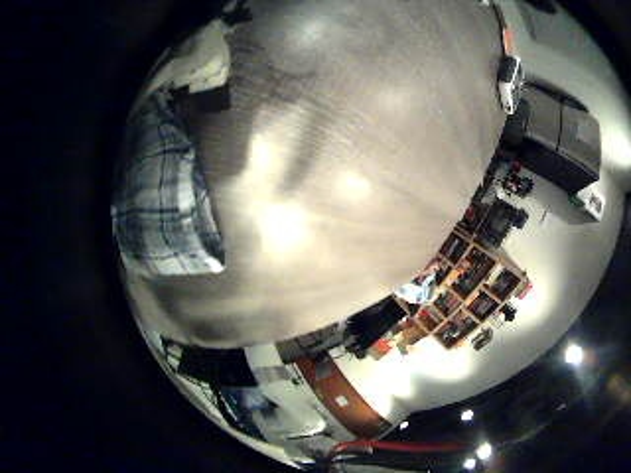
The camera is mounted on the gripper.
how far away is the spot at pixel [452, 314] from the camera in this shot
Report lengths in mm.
roughly 1570 mm
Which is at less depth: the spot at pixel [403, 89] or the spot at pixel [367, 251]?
the spot at pixel [403, 89]
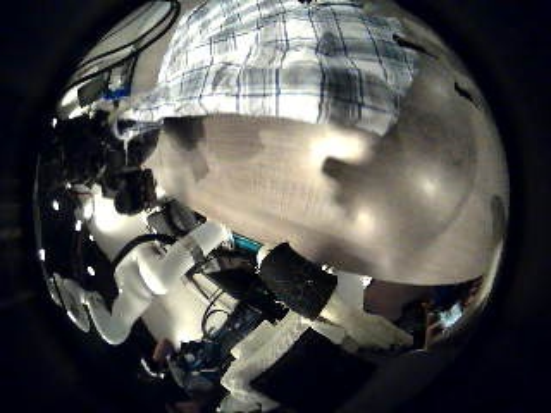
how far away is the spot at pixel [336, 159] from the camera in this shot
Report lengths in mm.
roughly 130 mm
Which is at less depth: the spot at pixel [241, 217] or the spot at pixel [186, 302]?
the spot at pixel [241, 217]
